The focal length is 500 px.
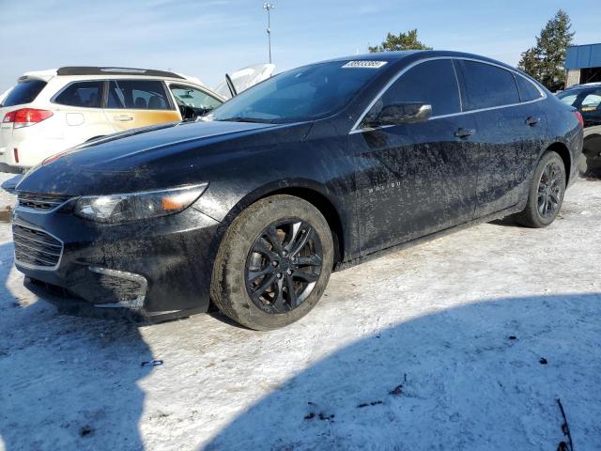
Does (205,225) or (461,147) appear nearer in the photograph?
(205,225)

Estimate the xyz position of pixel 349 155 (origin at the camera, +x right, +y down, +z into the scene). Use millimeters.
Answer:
(296, -420, 2980)

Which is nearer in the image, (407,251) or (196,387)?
(196,387)

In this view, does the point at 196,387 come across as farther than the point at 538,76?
No

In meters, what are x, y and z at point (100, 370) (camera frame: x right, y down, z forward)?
(-1.00, 0.73, 2.49)

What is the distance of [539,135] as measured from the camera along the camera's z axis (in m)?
4.28

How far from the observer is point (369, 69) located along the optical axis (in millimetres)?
3459

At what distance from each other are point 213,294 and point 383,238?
119 cm

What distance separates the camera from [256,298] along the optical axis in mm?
2678

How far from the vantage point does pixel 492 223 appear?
16.3 ft

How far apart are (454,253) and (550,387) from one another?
6.36ft

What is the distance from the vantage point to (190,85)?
7785 millimetres

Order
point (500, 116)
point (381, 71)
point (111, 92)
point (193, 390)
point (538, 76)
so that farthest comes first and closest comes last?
point (538, 76) → point (111, 92) → point (500, 116) → point (381, 71) → point (193, 390)

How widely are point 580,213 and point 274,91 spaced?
364 centimetres

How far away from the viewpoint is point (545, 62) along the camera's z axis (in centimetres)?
5106

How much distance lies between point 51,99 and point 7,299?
3.61 m

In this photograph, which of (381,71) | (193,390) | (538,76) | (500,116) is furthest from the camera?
(538,76)

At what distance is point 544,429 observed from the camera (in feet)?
6.34

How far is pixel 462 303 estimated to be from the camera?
3057 millimetres

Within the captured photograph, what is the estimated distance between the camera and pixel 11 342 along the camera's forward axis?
2.80 meters

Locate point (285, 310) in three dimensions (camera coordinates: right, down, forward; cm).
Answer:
(-8, 48, 281)

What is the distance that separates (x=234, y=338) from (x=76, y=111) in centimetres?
481

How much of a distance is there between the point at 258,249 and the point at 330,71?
1678 mm
